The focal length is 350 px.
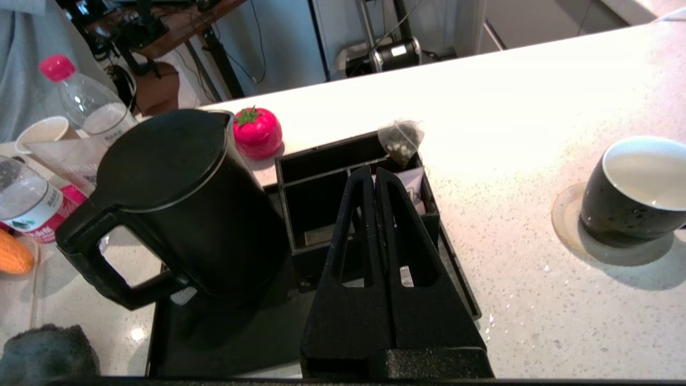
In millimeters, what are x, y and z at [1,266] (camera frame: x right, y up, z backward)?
(-472, -93, -476)

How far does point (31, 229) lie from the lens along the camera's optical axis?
1.360 feet

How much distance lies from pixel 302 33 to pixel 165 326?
169.5cm

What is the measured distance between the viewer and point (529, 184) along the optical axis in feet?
1.44

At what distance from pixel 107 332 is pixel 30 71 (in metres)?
0.69

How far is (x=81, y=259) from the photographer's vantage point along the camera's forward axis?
0.29 metres

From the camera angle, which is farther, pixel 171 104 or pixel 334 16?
pixel 334 16

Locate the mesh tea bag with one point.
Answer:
[402, 140]

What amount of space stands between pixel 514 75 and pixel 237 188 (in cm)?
47.3

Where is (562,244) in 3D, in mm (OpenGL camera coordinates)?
(249, -52, -389)

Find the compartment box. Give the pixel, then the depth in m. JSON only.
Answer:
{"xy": [321, 198], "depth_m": 0.425}

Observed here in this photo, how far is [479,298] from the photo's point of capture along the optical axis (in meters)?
0.37

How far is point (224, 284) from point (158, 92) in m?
1.15

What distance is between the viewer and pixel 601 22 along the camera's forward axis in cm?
70.0

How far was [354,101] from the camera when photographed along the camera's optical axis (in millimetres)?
580

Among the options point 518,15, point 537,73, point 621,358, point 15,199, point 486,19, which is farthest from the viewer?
point 486,19

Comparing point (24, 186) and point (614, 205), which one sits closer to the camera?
point (614, 205)

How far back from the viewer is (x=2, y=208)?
1.268ft

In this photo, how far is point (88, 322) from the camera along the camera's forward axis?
43.3 cm
